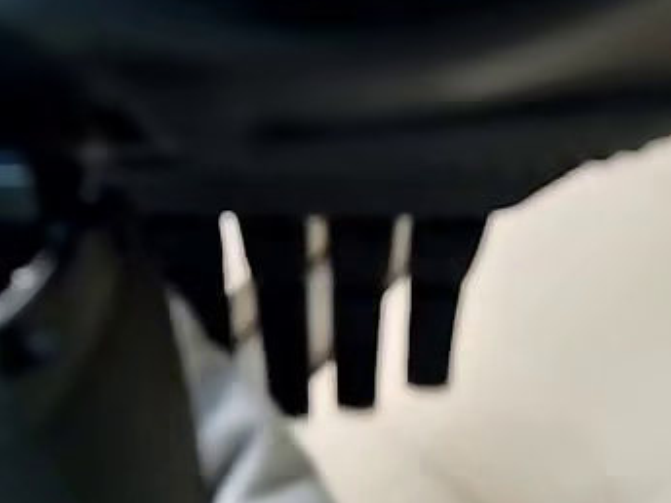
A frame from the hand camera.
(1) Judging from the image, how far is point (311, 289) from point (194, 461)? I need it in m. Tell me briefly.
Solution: The real-world distance between point (311, 289) and point (194, 461) is approximately 0.053 m.
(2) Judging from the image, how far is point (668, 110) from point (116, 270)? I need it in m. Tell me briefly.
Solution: The real-world distance between point (668, 110) and point (116, 270) is approximately 0.057 m.
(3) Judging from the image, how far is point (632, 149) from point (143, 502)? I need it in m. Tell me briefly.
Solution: The real-world distance between point (632, 149) and point (143, 502) is approximately 0.066 m.
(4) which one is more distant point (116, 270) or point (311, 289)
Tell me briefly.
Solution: Measured from the camera, the farther of point (116, 270) and point (311, 289) is point (311, 289).
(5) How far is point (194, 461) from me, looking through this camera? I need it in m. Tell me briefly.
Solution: The range from the camera to point (194, 461) is 0.075 m.
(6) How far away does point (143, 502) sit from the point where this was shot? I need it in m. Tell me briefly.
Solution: Point (143, 502) is at a depth of 0.066 m.
